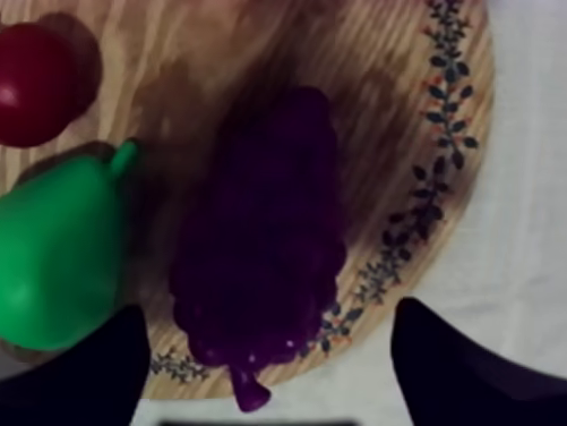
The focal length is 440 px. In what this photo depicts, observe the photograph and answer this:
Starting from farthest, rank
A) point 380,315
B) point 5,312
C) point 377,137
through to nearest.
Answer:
point 380,315
point 377,137
point 5,312

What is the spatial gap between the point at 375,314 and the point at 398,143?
0.264ft

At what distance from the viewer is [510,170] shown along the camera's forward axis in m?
0.20

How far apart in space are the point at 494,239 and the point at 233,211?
13.9cm

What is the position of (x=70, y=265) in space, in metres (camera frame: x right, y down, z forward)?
(-0.074, 0.018, 0.140)

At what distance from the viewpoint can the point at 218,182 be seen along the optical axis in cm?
15.4

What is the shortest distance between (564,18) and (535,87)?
42mm

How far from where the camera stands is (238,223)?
0.484 feet

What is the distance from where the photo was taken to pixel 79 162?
0.16m

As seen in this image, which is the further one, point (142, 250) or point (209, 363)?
point (142, 250)

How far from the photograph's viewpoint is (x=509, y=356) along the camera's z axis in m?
0.24

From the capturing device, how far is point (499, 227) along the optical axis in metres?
0.21

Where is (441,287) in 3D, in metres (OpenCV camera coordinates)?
(0.081, 0.038, 0.214)

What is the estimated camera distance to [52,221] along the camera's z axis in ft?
0.45

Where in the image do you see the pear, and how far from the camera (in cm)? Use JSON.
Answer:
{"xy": [48, 266], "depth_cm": 13.3}

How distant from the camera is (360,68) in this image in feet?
0.56

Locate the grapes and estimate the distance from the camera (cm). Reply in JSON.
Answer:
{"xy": [258, 244], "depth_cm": 14.8}

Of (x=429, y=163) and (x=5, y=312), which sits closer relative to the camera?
(x=5, y=312)

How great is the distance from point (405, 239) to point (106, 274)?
127mm
